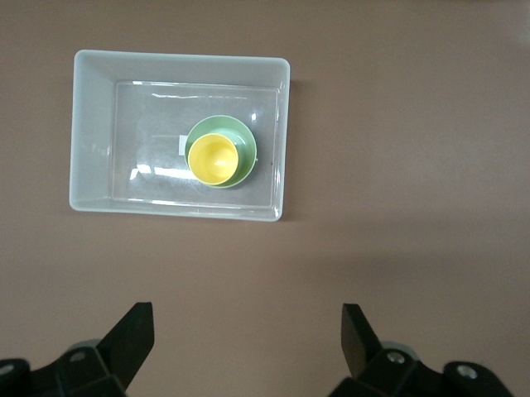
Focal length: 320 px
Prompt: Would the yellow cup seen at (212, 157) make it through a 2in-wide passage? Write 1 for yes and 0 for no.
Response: 0

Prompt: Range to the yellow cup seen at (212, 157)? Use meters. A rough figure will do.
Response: 0.51m

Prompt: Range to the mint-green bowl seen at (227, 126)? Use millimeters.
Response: 555mm

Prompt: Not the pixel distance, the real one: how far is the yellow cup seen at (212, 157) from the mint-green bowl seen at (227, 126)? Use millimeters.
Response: 78mm

